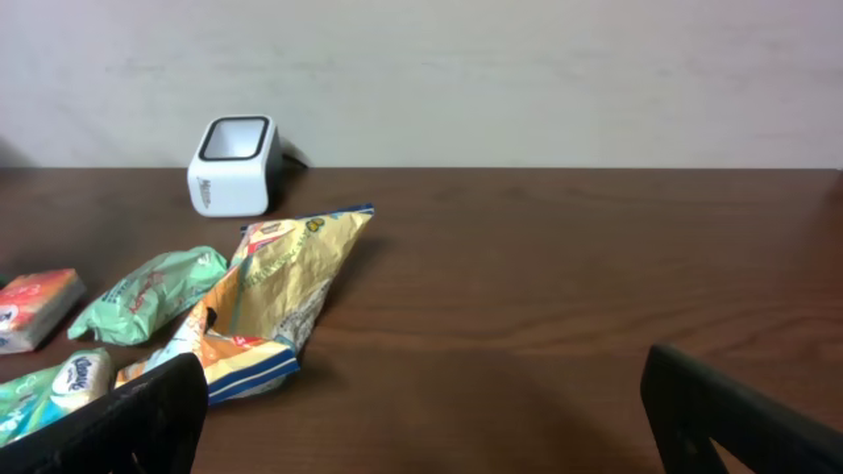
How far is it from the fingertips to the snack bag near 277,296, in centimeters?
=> Looks like 24.2 cm.
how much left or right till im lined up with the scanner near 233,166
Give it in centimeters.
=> From here, 20.9 cm left.
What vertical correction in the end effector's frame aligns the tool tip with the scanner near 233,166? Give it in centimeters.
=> Shift 5.7 cm down.
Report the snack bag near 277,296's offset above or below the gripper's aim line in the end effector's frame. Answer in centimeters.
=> Shift 10.1 cm down.
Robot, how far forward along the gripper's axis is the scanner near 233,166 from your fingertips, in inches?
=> 15.5 in more.
